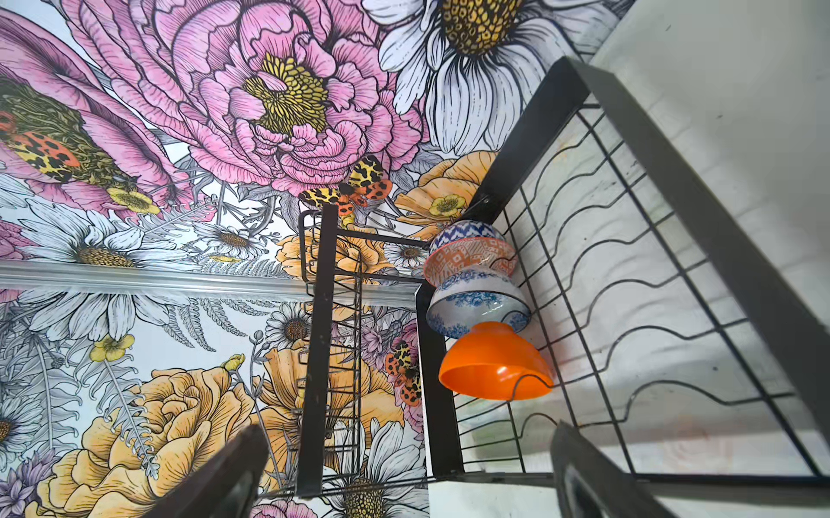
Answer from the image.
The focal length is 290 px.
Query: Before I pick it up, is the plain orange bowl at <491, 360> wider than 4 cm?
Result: Yes.
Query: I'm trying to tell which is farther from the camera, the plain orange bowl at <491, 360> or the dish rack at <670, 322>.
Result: plain orange bowl
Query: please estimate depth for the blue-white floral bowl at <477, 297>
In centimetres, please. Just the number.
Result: 30.7
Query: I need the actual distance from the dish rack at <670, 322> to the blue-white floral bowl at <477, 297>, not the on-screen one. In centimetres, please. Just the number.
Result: 15.2
